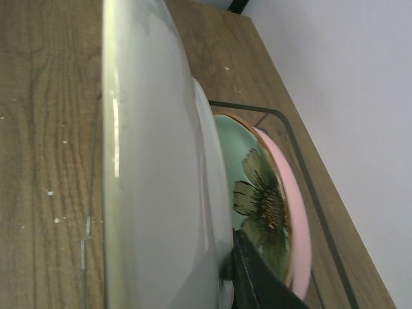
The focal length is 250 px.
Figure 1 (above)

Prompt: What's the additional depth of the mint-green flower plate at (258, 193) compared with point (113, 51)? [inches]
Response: 5.4 inches

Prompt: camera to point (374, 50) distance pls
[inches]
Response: 17.5 inches

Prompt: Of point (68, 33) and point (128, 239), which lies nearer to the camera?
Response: Point (128, 239)

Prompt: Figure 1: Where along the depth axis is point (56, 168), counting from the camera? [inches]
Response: 11.8 inches

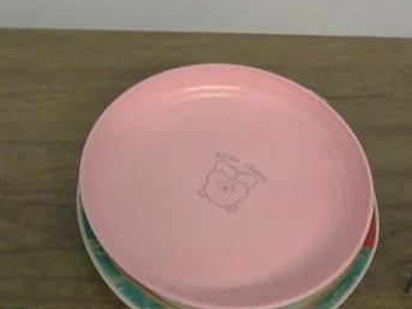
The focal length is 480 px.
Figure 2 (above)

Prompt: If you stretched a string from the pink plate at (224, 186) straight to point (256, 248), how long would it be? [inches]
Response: 2.0 inches

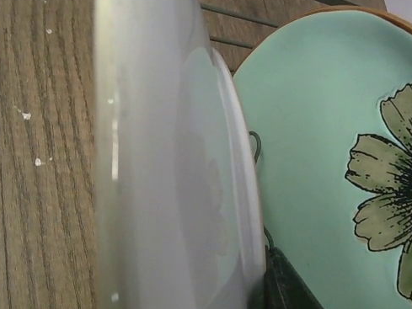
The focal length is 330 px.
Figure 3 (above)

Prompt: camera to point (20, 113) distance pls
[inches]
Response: 9.0 inches

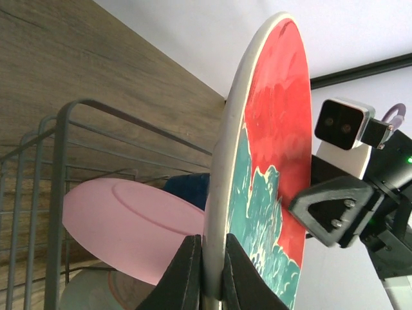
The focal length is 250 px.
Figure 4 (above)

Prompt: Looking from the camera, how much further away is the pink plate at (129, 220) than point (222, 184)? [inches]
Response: 5.0 inches

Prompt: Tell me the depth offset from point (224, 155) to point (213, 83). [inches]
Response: 25.9 inches

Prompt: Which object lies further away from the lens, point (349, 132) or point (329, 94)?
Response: Point (329, 94)

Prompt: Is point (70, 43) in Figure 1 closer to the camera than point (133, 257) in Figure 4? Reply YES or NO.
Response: NO

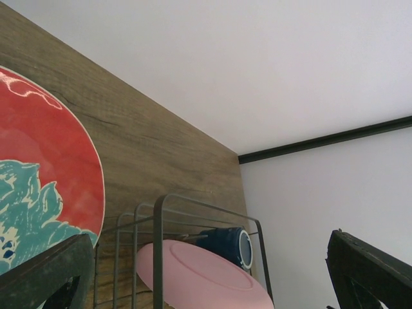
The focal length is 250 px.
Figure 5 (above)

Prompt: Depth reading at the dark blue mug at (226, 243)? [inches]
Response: 18.5 inches

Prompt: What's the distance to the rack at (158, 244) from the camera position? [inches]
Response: 9.2 inches

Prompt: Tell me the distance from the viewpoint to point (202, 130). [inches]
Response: 27.4 inches

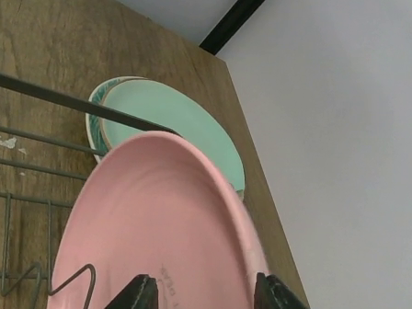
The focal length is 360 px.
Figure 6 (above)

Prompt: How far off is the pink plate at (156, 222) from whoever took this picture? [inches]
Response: 7.5 inches

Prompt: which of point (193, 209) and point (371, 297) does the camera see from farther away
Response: Point (371, 297)

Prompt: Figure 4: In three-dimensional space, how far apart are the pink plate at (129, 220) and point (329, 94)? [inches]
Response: 30.5 inches

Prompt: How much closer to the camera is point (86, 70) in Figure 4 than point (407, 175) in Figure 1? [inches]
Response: 3.2 inches

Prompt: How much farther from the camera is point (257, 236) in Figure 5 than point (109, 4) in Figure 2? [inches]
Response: 19.1 inches

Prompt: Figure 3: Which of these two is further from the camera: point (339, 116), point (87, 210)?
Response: Point (87, 210)

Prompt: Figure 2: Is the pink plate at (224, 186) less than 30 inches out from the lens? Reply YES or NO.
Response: YES

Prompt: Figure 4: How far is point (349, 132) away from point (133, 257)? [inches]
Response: 8.5 inches

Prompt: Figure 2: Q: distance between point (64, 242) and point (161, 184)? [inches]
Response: 3.1 inches

